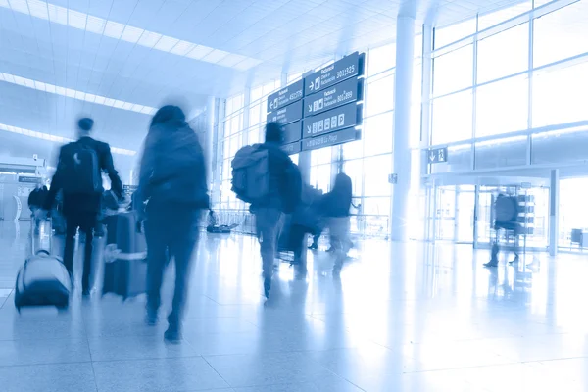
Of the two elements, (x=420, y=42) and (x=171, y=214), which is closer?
(x=171, y=214)

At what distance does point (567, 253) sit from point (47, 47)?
74.9ft

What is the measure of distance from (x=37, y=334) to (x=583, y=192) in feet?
60.4

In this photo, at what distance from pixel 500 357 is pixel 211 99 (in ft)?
112

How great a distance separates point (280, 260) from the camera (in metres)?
10.6

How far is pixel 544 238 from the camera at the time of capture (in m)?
18.4

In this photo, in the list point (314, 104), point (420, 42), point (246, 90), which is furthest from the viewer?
point (246, 90)

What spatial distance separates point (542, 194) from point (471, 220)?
16.7 feet

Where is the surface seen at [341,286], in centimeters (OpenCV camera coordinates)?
(60, 115, 696)

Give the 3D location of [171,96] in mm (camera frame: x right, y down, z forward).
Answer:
(-958, -775, 4266)

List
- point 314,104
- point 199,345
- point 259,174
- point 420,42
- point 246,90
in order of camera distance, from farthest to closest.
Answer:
point 246,90 > point 420,42 > point 314,104 > point 259,174 > point 199,345

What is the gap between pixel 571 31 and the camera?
15.4m

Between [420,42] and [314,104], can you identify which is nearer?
[314,104]

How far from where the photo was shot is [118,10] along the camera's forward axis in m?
18.9

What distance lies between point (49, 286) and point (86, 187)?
107cm

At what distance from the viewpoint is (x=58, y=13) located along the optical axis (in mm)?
20000

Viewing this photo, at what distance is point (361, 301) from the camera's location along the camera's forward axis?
18.8 feet

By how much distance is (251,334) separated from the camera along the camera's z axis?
4023mm

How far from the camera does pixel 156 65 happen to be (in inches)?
1021

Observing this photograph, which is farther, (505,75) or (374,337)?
(505,75)

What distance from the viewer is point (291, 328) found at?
14.0 ft

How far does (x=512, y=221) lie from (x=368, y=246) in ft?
23.2

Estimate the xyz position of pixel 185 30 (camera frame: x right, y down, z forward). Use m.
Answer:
(-4.06, -6.20, 20.56)
